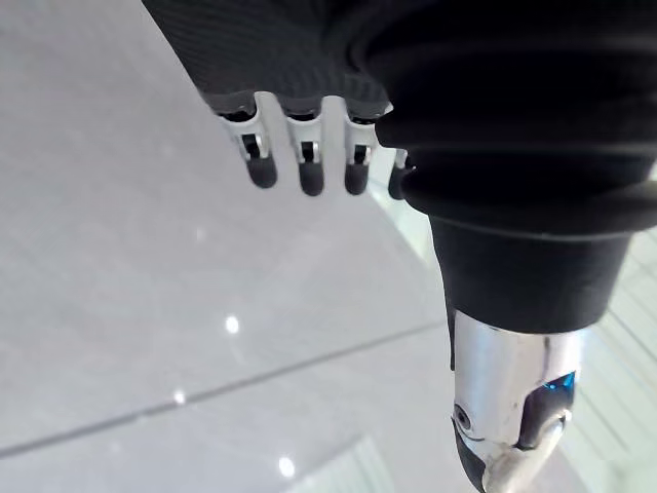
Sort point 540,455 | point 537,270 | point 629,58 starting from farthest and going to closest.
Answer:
point 540,455, point 537,270, point 629,58

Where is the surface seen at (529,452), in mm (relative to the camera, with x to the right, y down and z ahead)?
(59, 61, 95)

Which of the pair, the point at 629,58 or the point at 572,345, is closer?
the point at 629,58

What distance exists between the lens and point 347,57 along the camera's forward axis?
0.069 meters

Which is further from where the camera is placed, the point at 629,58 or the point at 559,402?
the point at 559,402

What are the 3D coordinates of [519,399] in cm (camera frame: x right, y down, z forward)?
(4.9, 3.8, 8.3)

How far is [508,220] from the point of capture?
6.0 cm

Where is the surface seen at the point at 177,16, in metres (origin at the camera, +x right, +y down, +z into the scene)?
(-0.035, -0.053, 0.068)

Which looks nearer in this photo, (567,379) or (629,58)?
(629,58)

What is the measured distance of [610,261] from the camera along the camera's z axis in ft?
0.214

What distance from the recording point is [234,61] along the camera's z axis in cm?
7.9

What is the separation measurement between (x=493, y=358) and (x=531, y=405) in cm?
1.7

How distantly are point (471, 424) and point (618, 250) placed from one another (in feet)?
0.226

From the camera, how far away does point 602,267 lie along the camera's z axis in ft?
0.213

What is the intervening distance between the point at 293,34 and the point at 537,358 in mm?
94

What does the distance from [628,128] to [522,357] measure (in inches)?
2.15

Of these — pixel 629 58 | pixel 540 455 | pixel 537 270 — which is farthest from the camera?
pixel 540 455

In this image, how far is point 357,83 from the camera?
8.0 centimetres

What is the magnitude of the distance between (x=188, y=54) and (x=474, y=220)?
0.269ft

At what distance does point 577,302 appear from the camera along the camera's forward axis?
6.8cm

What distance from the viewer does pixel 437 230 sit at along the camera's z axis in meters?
0.078

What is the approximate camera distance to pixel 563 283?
66mm
